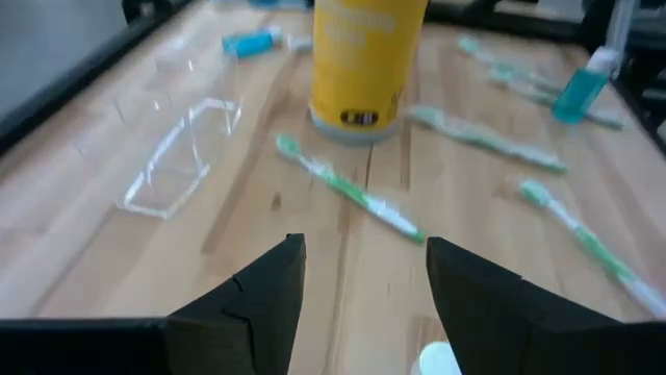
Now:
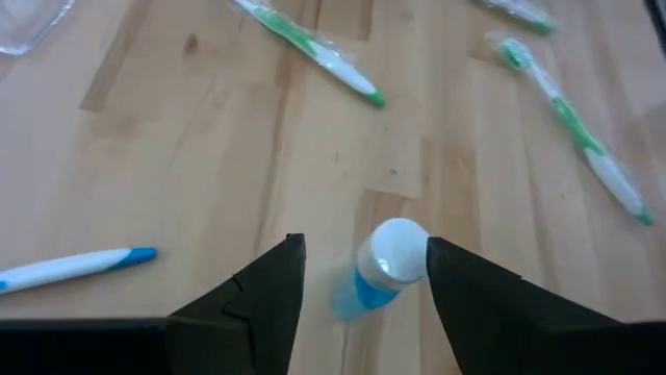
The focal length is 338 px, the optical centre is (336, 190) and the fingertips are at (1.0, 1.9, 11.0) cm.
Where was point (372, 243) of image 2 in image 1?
[420, 363]
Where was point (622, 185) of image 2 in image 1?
[660, 308]
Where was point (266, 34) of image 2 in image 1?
[330, 191]
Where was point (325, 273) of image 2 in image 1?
out of view
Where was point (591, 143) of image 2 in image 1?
[618, 267]
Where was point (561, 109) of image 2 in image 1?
[583, 236]
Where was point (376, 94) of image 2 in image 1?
[417, 233]
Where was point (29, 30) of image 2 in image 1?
[172, 200]
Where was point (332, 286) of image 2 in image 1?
out of view
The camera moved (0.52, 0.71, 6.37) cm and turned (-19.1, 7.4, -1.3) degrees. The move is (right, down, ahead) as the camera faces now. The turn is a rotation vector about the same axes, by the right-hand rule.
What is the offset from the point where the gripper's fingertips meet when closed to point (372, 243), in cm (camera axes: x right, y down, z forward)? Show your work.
In image 1: (420, 363)
Lens distortion: small
Corrected for the turn = (420, 363) rotated by (19.1, -7.4, 1.3) degrees = (366, 236)
Disparity in y = 236 - 243 = -7 px, too small to triangulate
Depth ≈ 12.8 cm
Right of the camera = (x - centre x) * depth / focal length = (372 - 336) * 12.8 / 338 = 1.4 cm
Down from the camera = (y - centre y) * depth / focal length = (243 - 190) * 12.8 / 338 = 2.0 cm
Offset = (right, down, depth) - fingertips = (1.4, 2.0, 12.8) - (1.0, 1.9, 11.0) = (0.4, 0.1, 1.8) cm
Would closing now pinch that exact spot? no
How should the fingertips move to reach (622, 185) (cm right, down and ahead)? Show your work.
In image 1: (660, 308)
Lens distortion: small
Corrected for the turn = (660, 308) rotated by (19.1, -7.4, 1.3) degrees = (570, 191)
Disparity in x = 570 - 622 = -52 px
Pixels from centre = 570 - 336 = 234 px
Depth = (focal length * move right - pixels from centre * move ahead) / disparity = (338 * 0.52 - 234 * 6.37) / (-52) = (175.76 - 1490.58) / (-52) = -1314.82 / (-52) = 25.3 cm
Right of the camera ≈ 21.8 cm
Down from the camera ≈ -0.4 cm
Offset = (right, down, depth) - fingertips = (21.8, -0.4, 25.3) - (1.0, 1.9, 11.0) = (20.8, -2.3, 14.3) cm
Would closing now pinch that exact spot? no
